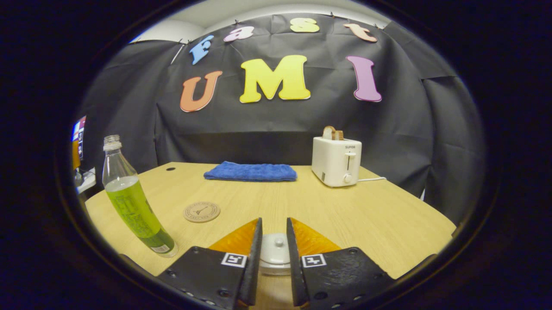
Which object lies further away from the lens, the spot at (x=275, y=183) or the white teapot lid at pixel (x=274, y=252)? The spot at (x=275, y=183)
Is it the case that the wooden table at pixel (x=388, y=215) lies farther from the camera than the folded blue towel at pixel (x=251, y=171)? Nope
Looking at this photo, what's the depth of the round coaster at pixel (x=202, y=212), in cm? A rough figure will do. 28 cm
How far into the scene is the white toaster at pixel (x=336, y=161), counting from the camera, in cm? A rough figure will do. 42 cm
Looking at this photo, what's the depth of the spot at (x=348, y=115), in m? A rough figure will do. 0.58 m
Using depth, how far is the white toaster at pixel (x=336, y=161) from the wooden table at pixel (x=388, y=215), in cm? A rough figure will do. 25 cm
